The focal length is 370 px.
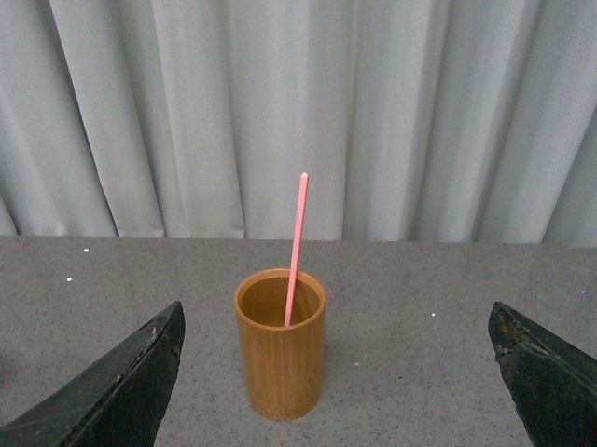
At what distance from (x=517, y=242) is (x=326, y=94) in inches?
17.39

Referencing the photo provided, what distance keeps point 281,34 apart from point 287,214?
0.277 meters

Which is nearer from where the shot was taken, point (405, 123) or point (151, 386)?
point (151, 386)

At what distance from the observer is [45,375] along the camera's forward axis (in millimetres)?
414

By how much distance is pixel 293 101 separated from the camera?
0.536 meters

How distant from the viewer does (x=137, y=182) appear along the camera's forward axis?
598mm

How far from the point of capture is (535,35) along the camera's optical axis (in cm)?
53.0

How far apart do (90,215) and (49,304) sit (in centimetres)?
18.1

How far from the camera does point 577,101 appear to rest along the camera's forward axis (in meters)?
0.527

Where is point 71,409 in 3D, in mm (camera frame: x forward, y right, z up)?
(63, -39, -31)

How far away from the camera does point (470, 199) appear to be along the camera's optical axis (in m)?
0.620

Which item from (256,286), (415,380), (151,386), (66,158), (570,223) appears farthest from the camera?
(570,223)

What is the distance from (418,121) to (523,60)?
173 mm

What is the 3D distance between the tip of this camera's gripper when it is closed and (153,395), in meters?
0.047

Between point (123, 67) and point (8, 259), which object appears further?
point (8, 259)

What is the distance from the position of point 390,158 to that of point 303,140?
0.143 metres

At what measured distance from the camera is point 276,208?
639 mm

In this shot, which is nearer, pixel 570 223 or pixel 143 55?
pixel 143 55

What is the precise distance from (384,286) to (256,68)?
14.49 inches

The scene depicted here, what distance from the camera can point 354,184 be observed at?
638 mm

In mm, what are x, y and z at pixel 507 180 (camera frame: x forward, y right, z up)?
(646, 366, 84)

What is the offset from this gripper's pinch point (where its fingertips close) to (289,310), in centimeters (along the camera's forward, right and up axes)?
(25.7, -1.7, -5.7)

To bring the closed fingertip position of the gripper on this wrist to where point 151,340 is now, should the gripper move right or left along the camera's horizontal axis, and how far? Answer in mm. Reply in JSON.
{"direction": "left", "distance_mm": 40}

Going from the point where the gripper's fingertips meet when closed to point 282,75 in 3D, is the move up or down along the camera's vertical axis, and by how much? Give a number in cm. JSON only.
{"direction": "up", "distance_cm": 23.8}

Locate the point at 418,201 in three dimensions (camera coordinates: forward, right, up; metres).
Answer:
(0.673, 0.217, 0.048)

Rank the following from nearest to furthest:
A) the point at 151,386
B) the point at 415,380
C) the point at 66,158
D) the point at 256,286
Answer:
the point at 151,386 < the point at 256,286 < the point at 415,380 < the point at 66,158

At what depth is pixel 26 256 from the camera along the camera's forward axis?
0.610m
